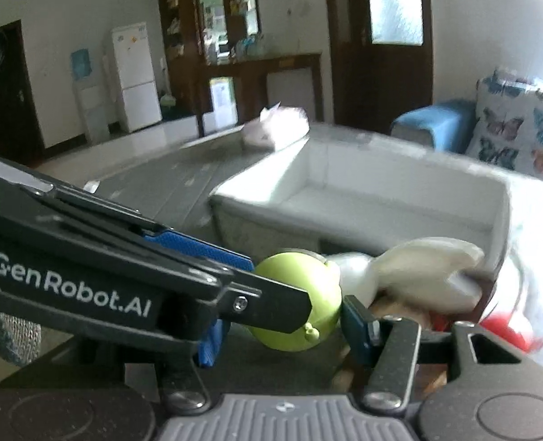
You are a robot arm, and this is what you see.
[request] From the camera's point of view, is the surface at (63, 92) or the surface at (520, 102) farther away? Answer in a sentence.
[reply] Between the surface at (63, 92) and the surface at (520, 102), the one that lies farther from the camera is the surface at (63, 92).
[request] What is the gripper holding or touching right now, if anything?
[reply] It seems to be gripping a round yellow-green object that looks like an apple or a ball.
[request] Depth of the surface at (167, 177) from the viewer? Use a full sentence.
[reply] The distance from the camera to the surface at (167, 177) comes out to 58.1 cm.
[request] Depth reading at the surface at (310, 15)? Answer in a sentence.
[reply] The photo places the surface at (310, 15) at a depth of 233.9 cm.
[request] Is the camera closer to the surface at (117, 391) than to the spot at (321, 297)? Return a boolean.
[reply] True
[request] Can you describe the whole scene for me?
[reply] A black robotic gripper reaches over a dark tabletop, with a white open box and a cluster of blurry items, some white and some red, in front of it. Behind the table is a room with pale walls, dark wooden furniture and door frames, and a white appliance-like object on the left. On the right there is something blue and a patterned cushion or fabric.
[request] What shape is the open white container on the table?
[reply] It is rectangular, like a shallow box with raised sides.
